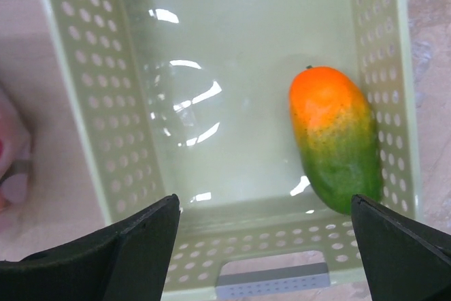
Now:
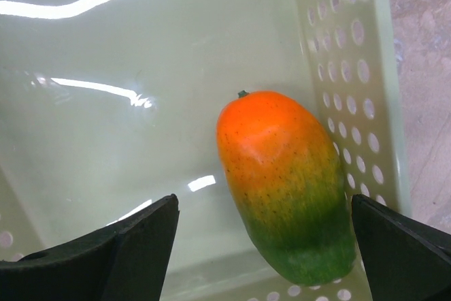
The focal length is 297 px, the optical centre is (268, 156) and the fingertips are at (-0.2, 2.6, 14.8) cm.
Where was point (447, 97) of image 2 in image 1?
out of view
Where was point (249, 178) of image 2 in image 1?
[309, 119]
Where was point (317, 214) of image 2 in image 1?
[353, 149]
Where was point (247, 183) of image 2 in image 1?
[307, 122]
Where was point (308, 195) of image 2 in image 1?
[347, 134]
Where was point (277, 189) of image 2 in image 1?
[327, 127]
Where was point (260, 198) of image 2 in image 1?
[315, 132]
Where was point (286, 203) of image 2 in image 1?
[332, 138]
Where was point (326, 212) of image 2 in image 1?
[359, 149]
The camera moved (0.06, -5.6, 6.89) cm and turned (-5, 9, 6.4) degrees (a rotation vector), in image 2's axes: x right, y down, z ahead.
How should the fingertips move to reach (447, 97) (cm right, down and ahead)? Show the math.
In image 1: out of view, so can't triangulate
Estimated depth ≈ 19.9 cm
Right of the camera = (x - centre x) × depth / focal length = (447 - 268) × 19.9 / 297 = 12.0 cm
Down from the camera = (y - centre y) × depth / focal length = (97 - 156) × 19.9 / 297 = -4.0 cm
Offset = (right, down, depth) - fingertips = (12.0, -4.0, 19.9) - (-0.2, 2.6, 14.8) = (12.2, -6.6, 5.1) cm
Between the fingers? no
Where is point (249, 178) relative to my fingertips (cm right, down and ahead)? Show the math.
In image 1: (309, 119)
Lens distortion: small
Without the rotation = (309, 119) rotated by (5, -9, -6.4) degrees = (257, 91)
Shift in y = 91 - 178 = -87 px
Pixels from centre = 91 - 156 = -65 px
Depth = (focal length × move down - pixels from centre × move ahead) / shift = (297 × (-5.6) - (-65) × 6.89) / (-87) = (-1663.2 - (-447.85)) / (-87) = -1215.35 / (-87) = 14.0 cm
Right of the camera = (x - centre x) × depth / focal length = (249 - 268) × 14.0 / 297 = -0.9 cm
Down from the camera = (y - centre y) × depth / focal length = (178 - 156) × 14.0 / 297 = 1.0 cm
Offset = (right, down, depth) - fingertips = (-0.9, 1.0, 14.0) - (-0.2, 2.6, 14.8) = (-0.7, -1.6, -0.8) cm
Between the fingers? maybe
